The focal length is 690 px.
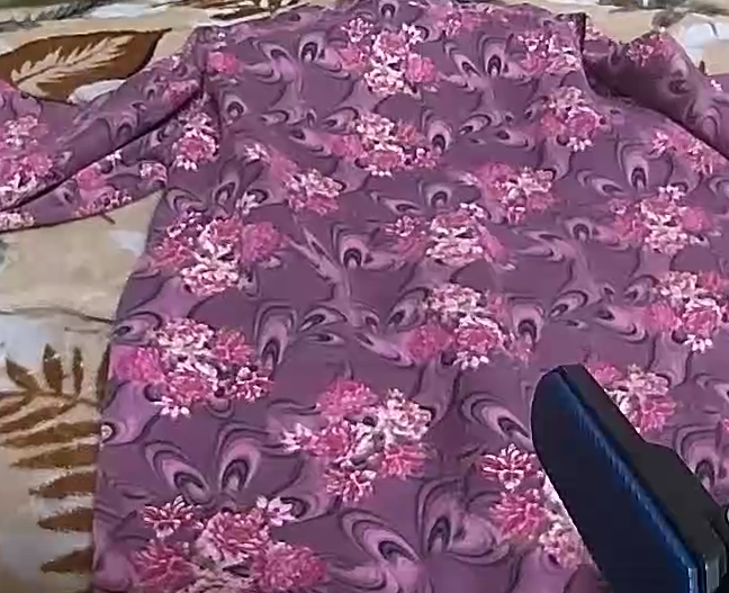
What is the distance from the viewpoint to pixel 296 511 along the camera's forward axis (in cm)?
28.8

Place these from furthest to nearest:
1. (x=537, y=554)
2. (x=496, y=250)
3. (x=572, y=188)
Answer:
(x=572, y=188), (x=496, y=250), (x=537, y=554)

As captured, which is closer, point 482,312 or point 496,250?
point 482,312

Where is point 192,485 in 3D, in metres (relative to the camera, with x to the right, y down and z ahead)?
(-0.072, 0.085, 0.291)

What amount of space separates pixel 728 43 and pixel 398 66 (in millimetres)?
371

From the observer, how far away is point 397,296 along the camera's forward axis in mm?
360

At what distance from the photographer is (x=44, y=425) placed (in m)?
0.30

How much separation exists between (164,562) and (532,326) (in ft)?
0.70

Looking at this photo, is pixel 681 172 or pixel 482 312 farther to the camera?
pixel 681 172

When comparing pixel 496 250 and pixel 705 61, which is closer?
pixel 496 250

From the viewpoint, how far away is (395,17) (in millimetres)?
489

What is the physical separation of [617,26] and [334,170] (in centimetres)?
36.1

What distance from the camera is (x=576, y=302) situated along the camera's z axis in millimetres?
373

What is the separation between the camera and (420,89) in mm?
489

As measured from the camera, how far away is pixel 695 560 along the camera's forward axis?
0.244 ft

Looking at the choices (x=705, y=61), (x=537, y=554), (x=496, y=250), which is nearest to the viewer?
(x=537, y=554)

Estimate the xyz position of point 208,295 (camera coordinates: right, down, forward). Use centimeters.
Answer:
(-8.0, 0.0, 35.1)

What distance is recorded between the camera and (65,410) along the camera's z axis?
1.023 ft

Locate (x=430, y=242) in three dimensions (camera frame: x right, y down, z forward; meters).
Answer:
(0.037, -0.030, 0.387)

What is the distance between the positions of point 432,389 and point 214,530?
120 mm

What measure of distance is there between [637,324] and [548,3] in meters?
0.41

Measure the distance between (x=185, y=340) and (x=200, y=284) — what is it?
3.6cm

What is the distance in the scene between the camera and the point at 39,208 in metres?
0.40
